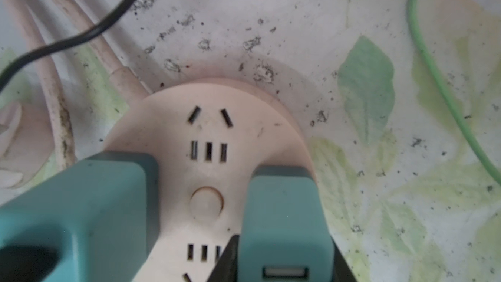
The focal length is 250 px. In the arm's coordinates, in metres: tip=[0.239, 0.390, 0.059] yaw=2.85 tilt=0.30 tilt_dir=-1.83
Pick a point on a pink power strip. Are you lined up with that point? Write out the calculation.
Pink power strip: at (267, 136)
Going straight down, the gripper lands at: (277, 248)
Offset right in the image ≈ -0.004 m
Offset up in the image ≈ 0.035 m
Image right, in the arm's axes = (cos(yaw), sin(yaw)) = (cos(2.85), sin(2.85)) = (-0.958, 0.287)
Image up, in the arm's axes = (-sin(yaw), cos(yaw)) = (-0.287, -0.958)
Move = offset right × image right + offset up × image up = -0.004 × (-0.958, 0.287) + 0.035 × (-0.287, -0.958) = (-0.006, -0.035) m
Target = tip + move = (0.239, 0.390) + (-0.006, -0.035) = (0.233, 0.355) m
Length of the move = √((-0.006)² + (-0.035)²) = 0.036 m
Lined up (within 0.02 m)? 0.036 ≥ 0.02, so no
